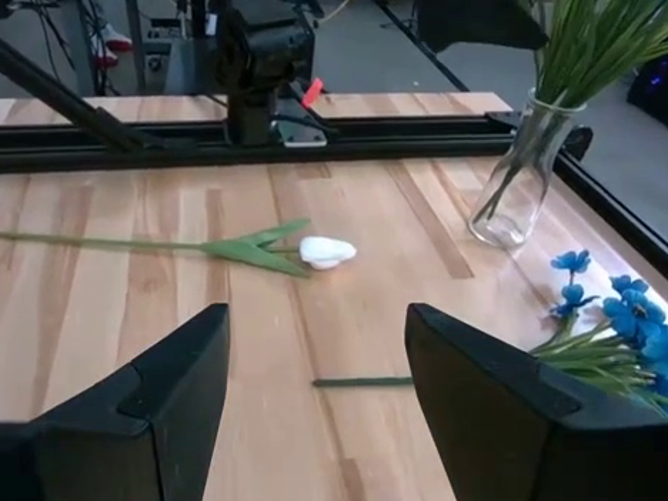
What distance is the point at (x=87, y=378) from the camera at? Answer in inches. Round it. 12 in.
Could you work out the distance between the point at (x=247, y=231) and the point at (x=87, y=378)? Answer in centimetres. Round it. 19 cm.
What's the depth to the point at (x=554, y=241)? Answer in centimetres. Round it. 49 cm.
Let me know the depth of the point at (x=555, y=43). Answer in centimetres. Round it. 36 cm.
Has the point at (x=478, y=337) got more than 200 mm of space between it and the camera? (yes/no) No.
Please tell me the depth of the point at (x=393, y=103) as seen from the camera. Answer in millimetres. 690 mm.
